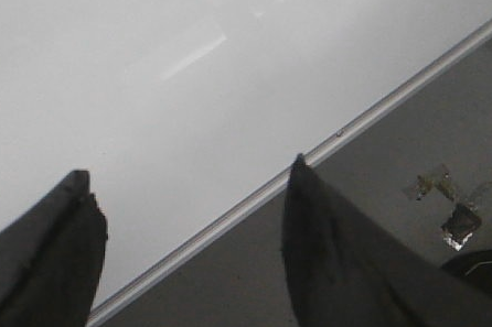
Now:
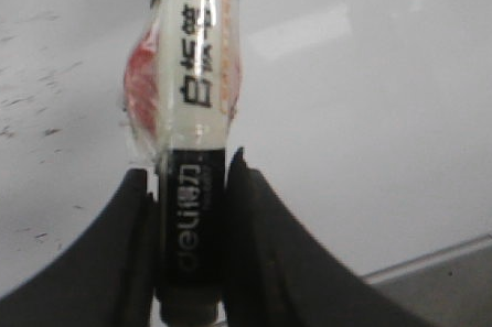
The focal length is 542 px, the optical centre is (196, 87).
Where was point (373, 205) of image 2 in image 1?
[228, 127]
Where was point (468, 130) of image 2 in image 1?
[279, 41]
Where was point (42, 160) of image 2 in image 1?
out of view
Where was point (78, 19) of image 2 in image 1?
out of view
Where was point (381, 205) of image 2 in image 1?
[235, 126]
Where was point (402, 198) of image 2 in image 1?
[250, 116]
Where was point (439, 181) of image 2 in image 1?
[274, 93]
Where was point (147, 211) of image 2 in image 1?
on the gripper
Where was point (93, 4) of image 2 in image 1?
out of view
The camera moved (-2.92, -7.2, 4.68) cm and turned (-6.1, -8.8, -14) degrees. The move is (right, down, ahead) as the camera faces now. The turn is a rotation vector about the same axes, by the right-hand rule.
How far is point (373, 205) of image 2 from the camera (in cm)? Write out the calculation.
Match in image 1: (228, 127)
Lens distortion: small
Without the rotation = (228, 127) rotated by (6.1, 8.8, 14) degrees = (308, 87)
Shift in y = 87 - 205 = -118 px
Pixels from centre = 87 - 87 = 0 px
Depth = (focal length * move down - pixels from centre * move ahead) / shift = (542 * (-7.2) - 0 * 4.68) / (-118) = (-3902.4 - 0) / (-118) = -3902.4 / (-118) = 33.1 cm
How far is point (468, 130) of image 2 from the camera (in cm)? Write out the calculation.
Match in image 1: (279, 41)
Lens distortion: small
Without the rotation = (279, 41) rotated by (6.1, 8.8, 14) degrees = (384, 13)
Shift in y = 13 - 130 = -117 px
Pixels from centre = 13 - 87 = -74 px
Depth = (focal length * move down - pixels from centre * move ahead) / shift = (542 * (-7.2) - (-74) * 4.68) / (-117) = (-3902.4 - (-346.32)) / (-117) = -3556.08 / (-117) = 30.4 cm
